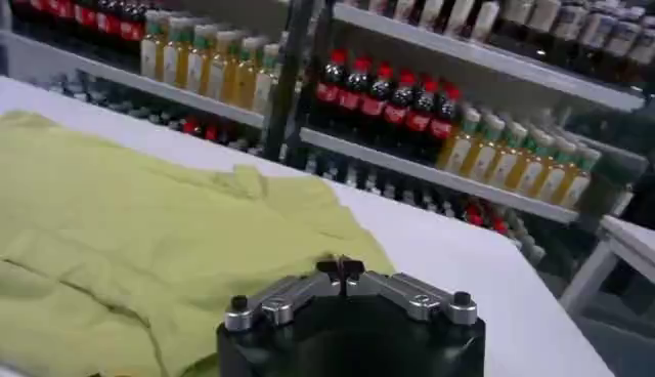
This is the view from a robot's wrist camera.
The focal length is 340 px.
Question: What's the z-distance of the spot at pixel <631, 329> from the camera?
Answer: Roughly 182.1 centimetres

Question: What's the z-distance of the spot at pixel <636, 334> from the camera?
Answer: Roughly 180.3 centimetres

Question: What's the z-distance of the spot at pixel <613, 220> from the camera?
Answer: Roughly 85.3 centimetres

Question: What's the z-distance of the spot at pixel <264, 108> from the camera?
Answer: Roughly 103.1 centimetres

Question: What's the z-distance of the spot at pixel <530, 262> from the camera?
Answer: Roughly 110.7 centimetres

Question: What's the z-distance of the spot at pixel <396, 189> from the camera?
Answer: Roughly 123.5 centimetres

